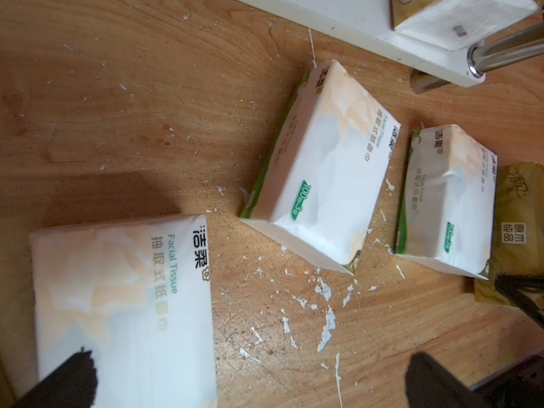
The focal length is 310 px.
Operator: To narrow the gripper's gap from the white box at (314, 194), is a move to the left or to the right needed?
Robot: right
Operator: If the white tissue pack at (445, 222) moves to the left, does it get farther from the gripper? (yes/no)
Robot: no
